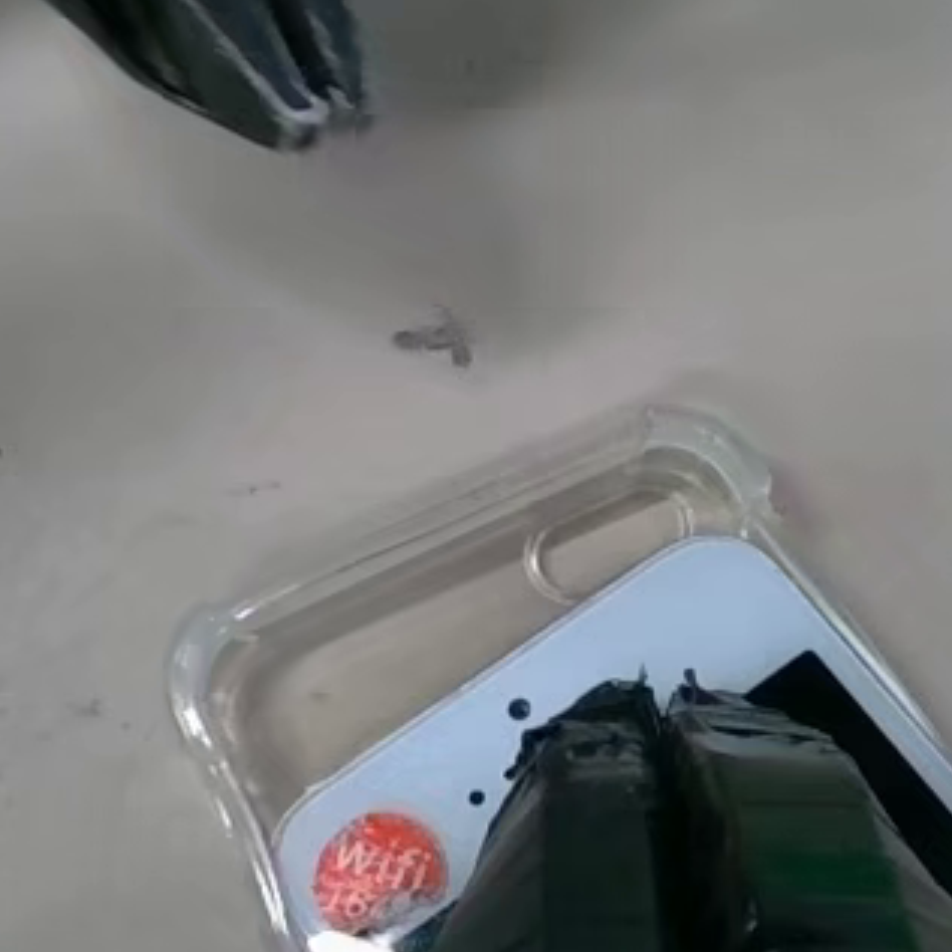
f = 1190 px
- Width across the red round sticker at (384, 869), please. In inches, please.
= 0.4
